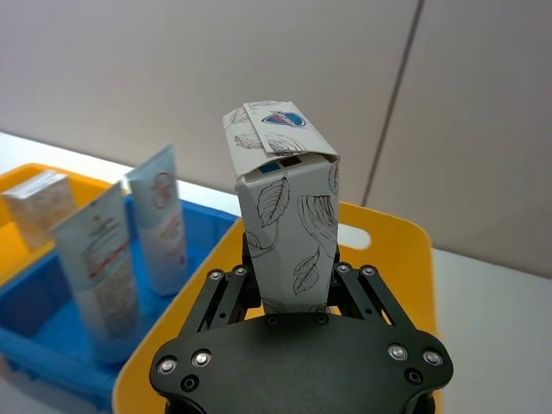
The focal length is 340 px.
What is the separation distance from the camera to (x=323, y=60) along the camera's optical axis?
0.454 meters

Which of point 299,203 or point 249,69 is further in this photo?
point 249,69

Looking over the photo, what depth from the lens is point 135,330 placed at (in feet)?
1.103

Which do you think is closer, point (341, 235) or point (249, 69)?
point (249, 69)

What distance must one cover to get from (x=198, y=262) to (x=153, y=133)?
278mm

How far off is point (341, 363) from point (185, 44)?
1.679ft

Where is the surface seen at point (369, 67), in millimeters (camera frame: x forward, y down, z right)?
(442, -181, 120)

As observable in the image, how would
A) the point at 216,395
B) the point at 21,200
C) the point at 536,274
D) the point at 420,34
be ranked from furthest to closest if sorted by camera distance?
the point at 536,274
the point at 420,34
the point at 21,200
the point at 216,395

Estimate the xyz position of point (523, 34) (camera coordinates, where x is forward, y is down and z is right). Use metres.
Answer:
(0.373, -0.191, 0.274)

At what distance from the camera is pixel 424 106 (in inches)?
17.67

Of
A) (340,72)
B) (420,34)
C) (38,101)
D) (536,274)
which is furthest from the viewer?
(38,101)

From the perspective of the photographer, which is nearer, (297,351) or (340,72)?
(297,351)

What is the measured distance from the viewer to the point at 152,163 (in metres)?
0.316

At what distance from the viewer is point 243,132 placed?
12.7cm

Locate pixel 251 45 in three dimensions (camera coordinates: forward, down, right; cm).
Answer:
(47.0, -22.4, -3.7)

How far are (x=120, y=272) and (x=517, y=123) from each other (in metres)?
0.489

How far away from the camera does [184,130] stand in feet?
1.918

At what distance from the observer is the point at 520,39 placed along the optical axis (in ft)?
1.235

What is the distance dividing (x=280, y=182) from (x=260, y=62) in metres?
0.427

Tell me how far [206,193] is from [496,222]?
18.69 inches

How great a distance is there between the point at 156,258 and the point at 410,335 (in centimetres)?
30.7

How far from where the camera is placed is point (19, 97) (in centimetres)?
65.2

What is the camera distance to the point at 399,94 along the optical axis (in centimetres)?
45.0
